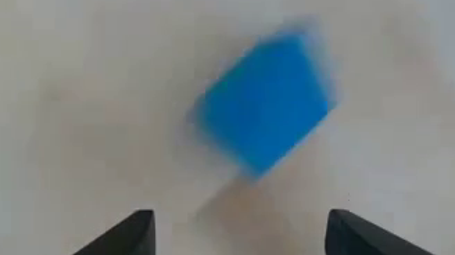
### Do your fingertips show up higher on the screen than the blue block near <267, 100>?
No.

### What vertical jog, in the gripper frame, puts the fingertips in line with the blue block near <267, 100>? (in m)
0.026 meters up.

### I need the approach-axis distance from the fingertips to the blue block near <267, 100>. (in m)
Roughly 0.024 meters.

